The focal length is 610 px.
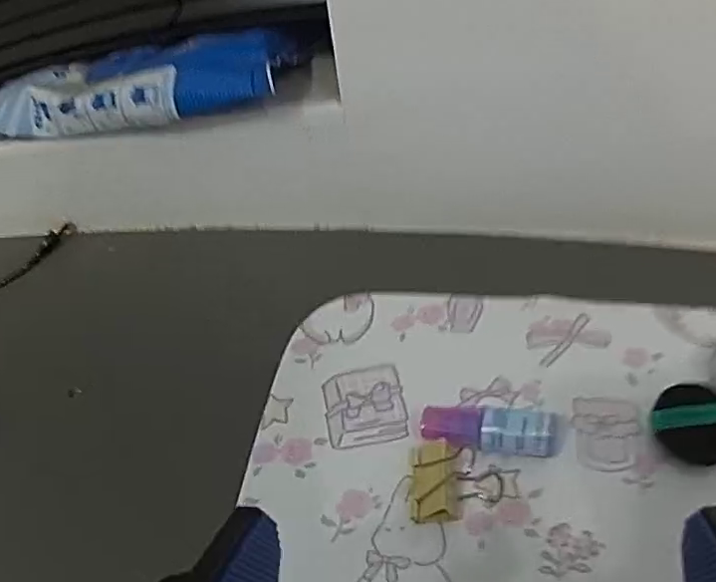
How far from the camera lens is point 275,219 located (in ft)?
1.255

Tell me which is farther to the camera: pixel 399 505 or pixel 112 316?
pixel 112 316

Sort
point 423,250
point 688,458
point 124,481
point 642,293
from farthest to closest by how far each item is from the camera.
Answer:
1. point 423,250
2. point 642,293
3. point 124,481
4. point 688,458

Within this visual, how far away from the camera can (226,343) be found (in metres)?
0.326

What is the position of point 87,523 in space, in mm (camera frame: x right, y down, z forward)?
(-136, 106, 261)

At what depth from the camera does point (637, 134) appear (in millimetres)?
282

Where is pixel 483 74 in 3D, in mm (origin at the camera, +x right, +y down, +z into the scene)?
(57, -107, 281)

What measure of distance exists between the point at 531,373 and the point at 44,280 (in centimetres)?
33.8

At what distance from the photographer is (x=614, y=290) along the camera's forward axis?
1.002 feet

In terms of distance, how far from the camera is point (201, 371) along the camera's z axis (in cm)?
31.5

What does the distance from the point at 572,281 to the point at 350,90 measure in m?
0.156

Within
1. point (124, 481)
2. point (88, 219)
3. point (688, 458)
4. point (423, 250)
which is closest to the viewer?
point (688, 458)

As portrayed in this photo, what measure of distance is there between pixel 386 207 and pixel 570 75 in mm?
133

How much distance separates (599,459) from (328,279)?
17.9 cm

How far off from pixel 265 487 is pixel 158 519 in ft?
0.177

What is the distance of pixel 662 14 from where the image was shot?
233 mm

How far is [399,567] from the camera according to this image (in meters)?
0.223

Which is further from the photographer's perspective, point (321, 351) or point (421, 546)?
point (321, 351)

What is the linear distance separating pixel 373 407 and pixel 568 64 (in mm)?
187

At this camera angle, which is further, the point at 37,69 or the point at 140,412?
the point at 37,69

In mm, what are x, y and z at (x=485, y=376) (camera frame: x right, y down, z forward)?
(60, 40, 281)

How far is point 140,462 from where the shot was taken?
11.03 inches

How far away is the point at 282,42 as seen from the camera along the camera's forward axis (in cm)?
32.3
